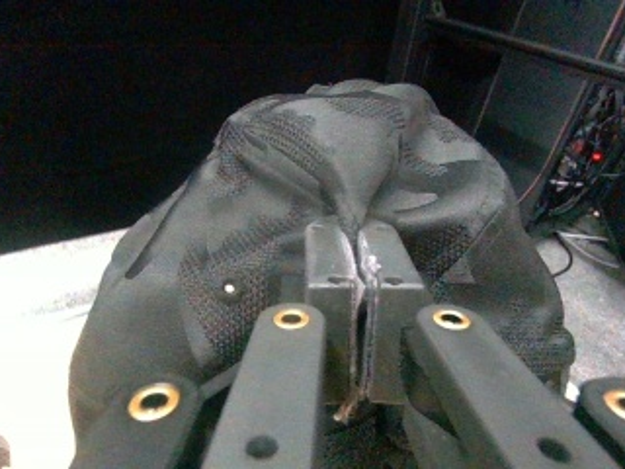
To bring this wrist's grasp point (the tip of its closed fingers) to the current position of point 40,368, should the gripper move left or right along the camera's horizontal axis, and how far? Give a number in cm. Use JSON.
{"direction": "left", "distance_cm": 26.3}

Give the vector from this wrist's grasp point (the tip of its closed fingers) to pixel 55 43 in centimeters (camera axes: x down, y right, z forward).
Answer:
(-39.2, -52.6, 72.8)

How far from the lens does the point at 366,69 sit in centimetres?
130.8

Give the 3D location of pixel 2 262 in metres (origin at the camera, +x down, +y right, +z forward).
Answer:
(0.068, -0.745, 0.999)

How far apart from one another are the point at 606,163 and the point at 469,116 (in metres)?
0.731

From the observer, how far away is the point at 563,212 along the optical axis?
5.602 feet

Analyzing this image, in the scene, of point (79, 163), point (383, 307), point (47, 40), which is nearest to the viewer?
point (383, 307)

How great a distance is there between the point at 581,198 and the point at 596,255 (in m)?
0.232

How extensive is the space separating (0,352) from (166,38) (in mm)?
784

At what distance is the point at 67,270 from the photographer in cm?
100.5

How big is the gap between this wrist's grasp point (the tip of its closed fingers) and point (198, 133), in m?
1.095

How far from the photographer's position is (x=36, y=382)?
0.381 metres

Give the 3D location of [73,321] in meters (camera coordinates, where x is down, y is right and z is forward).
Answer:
(0.092, -0.252, 0.441)

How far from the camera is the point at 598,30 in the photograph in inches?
39.45

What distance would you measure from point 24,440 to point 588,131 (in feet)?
6.279

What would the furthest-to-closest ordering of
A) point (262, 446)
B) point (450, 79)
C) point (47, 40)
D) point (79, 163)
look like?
point (450, 79) → point (79, 163) → point (47, 40) → point (262, 446)

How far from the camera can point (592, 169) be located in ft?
5.403

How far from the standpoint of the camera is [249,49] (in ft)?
3.508

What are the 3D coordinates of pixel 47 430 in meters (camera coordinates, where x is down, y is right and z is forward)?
(0.164, -0.221, 0.348)

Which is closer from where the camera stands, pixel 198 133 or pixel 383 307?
pixel 383 307

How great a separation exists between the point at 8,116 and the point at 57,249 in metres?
0.343

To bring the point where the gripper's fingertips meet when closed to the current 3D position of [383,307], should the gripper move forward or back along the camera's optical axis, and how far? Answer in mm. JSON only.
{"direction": "back", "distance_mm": 30}

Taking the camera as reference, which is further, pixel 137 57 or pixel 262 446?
pixel 137 57

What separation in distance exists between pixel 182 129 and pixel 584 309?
1402 mm

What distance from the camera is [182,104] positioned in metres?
1.057

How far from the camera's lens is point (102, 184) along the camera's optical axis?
1.059 meters
